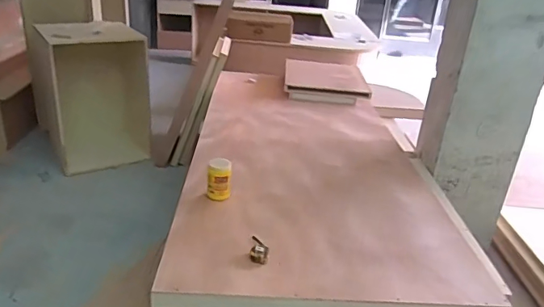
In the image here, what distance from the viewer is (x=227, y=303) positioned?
1.36 meters

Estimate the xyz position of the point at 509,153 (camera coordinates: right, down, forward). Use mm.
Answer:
(1166, -2, 2227)

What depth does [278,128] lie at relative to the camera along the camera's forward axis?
258.4 cm

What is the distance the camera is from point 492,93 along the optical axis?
212.6 cm

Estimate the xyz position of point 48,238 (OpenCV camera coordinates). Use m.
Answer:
(-1.094, 0.416, 2.217)

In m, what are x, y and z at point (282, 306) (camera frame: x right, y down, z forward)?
(0.030, 0.461, 1.369)

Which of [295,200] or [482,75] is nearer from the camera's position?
[295,200]

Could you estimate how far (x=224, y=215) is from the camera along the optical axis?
5.705 feet

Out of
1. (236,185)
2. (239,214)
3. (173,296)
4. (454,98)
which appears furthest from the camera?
(454,98)

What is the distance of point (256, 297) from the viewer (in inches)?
53.80

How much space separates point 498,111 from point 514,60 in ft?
0.82

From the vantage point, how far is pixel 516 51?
2031 mm

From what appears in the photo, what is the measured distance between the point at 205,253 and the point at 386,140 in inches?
52.88

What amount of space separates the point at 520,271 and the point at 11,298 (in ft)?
7.64

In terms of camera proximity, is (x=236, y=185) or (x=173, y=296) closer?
(x=173, y=296)

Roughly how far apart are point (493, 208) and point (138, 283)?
177.6cm

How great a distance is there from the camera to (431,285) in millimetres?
1415

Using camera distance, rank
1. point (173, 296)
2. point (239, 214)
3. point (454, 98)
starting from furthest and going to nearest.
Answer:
point (454, 98) > point (239, 214) > point (173, 296)

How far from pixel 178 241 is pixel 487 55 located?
1569 millimetres

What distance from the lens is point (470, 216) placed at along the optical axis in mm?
2343

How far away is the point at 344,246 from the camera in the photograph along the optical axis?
1.62 metres

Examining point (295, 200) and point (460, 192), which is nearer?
point (295, 200)

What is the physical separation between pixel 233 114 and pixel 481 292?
1.75 meters
